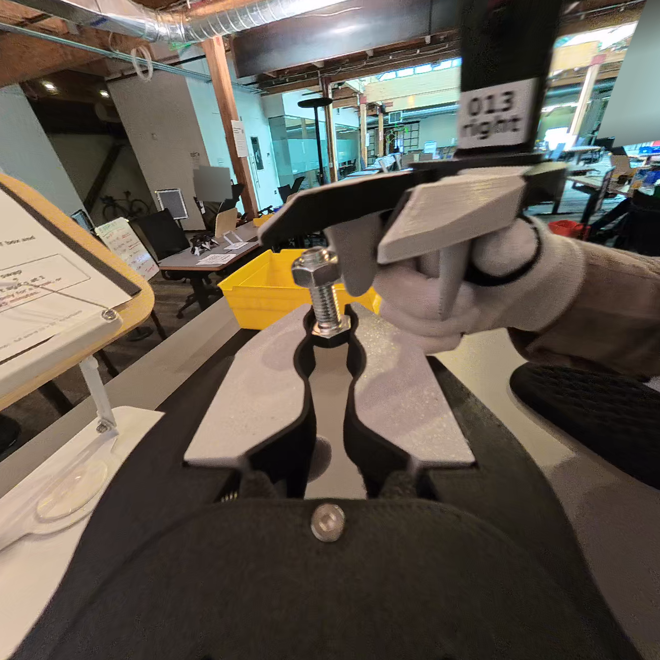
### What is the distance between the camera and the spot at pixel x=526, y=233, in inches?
~5.0 in

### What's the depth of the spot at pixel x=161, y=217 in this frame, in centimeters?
~291.5 cm

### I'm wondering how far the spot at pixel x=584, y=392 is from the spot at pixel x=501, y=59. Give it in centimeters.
~35.8 cm

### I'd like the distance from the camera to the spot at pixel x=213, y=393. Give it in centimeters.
~7.9 cm

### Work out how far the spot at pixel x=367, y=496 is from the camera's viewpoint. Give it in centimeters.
~27.4 cm

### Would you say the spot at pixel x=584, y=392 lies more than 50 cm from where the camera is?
no

